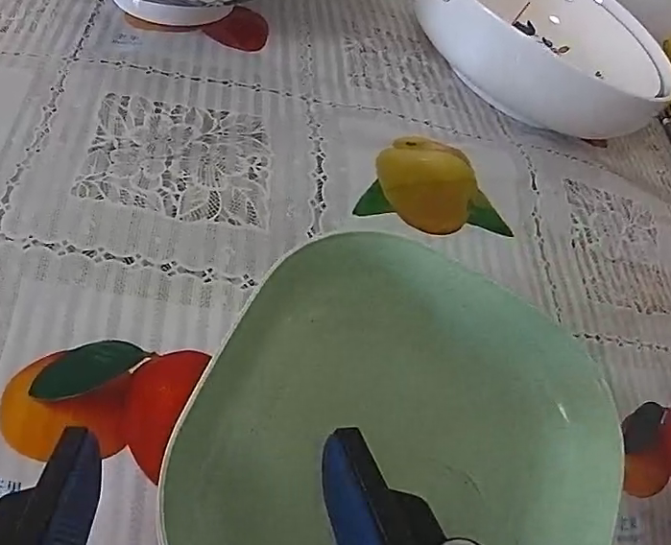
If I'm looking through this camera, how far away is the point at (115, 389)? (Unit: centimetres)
18.3

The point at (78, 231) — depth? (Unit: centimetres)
21.0

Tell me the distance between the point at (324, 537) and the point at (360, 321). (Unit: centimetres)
7.2

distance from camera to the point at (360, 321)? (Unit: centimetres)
20.1

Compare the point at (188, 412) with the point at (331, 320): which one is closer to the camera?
point at (188, 412)

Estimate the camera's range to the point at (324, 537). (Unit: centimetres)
16.6

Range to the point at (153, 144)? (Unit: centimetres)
24.6

